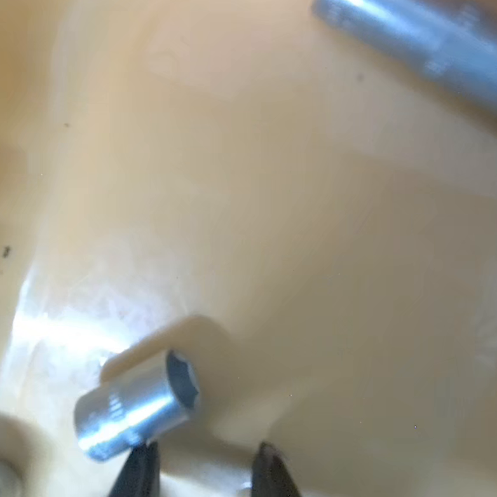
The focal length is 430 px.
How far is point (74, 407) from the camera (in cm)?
9.7
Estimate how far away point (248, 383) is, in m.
0.091
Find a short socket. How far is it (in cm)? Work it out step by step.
Pixel: (138, 408)
Opposite edges: (77, 441), (196, 374)
Span in the image = sqrt((196 - 77)**2 + (441 - 374)**2) = 137 px
True span ~ 3.0 cm
Distance = focal length * true span / span in the image = 430 * 3.0 / 137 = 9.4 cm
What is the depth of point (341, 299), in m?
0.085
